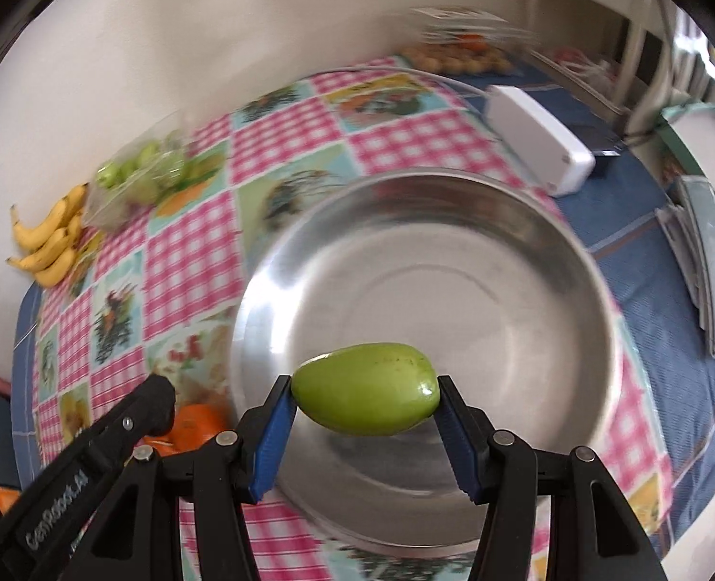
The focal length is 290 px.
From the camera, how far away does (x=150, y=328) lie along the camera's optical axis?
21.9 cm

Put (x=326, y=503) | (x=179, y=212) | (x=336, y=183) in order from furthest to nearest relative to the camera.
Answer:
(x=179, y=212) → (x=336, y=183) → (x=326, y=503)

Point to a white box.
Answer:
(540,137)

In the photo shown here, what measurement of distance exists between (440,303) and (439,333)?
0.78 inches

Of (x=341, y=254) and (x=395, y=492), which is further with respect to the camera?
(x=341, y=254)

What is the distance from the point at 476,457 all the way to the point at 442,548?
0.279 feet

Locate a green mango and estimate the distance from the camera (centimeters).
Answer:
(366, 394), 9.5 centimeters

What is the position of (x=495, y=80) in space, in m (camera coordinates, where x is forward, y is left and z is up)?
(0.272, -0.174, 0.271)

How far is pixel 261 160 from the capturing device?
0.868 feet

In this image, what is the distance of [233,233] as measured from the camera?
237 mm

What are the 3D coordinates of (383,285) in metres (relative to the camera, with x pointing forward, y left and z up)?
(0.190, -0.017, 0.003)

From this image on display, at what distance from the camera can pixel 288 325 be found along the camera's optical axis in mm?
186

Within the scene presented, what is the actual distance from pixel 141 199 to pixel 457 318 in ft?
1.197

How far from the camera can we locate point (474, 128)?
0.235 metres

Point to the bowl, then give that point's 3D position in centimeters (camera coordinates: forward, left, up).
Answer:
(530, 265), at (16.9, -11.4, 1.8)

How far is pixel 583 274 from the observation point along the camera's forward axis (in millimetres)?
137

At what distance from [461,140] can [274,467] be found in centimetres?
27.4

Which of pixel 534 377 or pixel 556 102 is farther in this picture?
pixel 556 102

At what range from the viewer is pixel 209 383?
0.616ft

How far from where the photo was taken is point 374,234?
0.201 meters
